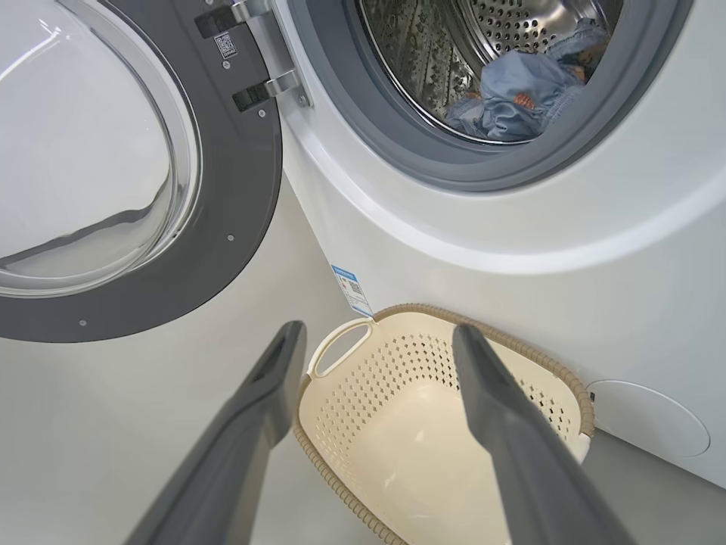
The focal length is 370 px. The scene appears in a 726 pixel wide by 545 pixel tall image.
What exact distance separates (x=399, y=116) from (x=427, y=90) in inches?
5.25

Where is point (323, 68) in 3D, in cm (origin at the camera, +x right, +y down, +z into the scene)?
(-4.0, -20.6, 37.0)

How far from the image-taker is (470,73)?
1.726ft

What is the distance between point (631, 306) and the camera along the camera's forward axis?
0.882 feet

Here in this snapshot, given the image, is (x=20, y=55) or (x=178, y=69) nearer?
(x=20, y=55)

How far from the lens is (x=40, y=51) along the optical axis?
291 mm

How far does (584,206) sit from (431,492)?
355mm

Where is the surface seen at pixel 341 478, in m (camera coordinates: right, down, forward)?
(-0.022, 0.208, 0.372)

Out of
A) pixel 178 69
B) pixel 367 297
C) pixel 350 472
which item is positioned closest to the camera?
pixel 178 69

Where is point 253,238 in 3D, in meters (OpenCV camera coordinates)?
(-0.138, -0.043, 0.468)

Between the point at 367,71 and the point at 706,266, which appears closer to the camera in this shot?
the point at 706,266

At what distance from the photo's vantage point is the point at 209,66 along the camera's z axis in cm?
36.1

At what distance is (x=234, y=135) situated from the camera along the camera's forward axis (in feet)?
1.309

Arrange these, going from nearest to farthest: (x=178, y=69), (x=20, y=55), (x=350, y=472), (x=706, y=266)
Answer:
(x=706, y=266) < (x=20, y=55) < (x=178, y=69) < (x=350, y=472)

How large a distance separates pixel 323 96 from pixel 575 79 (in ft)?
0.800

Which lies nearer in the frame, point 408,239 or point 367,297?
point 408,239

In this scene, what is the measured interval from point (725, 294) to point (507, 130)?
21.3cm

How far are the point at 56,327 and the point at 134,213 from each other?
0.554 ft

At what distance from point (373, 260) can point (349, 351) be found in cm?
12.6

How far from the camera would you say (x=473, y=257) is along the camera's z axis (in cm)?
37.4

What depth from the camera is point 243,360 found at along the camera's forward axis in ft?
2.314

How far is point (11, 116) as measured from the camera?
11.71 inches

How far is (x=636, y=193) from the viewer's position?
23.4cm
